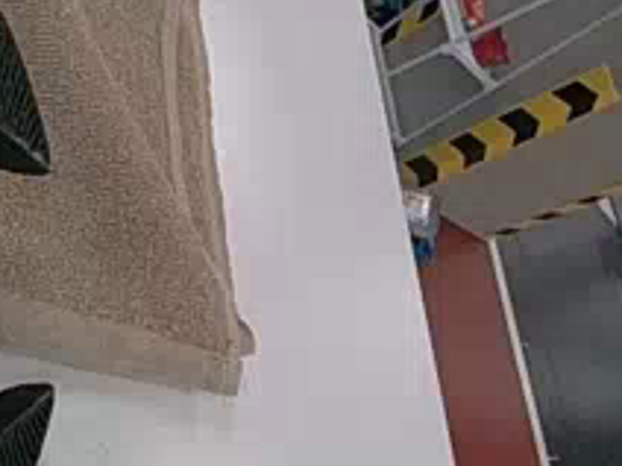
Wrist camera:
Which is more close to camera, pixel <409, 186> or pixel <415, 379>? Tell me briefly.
Between pixel <415, 379> and pixel <409, 186>, the nearer to the camera turns out to be pixel <415, 379>.
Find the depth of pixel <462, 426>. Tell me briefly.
From the lens, pixel <462, 426> is about 2.20 metres away.
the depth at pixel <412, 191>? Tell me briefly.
From where the picture was taken, pixel <412, 191> is about 2.24 metres away.
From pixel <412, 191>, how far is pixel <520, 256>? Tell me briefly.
The segment joining pixel <412, 191> and pixel <520, 256> has a length of 1.45 metres.
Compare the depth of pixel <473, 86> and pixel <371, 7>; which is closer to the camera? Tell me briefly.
Out of pixel <473, 86> and pixel <371, 7>, closest to the camera is pixel <473, 86>.
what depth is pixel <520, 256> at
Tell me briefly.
Relative to the camera, pixel <520, 256> sits at a depth of 3.44 metres.
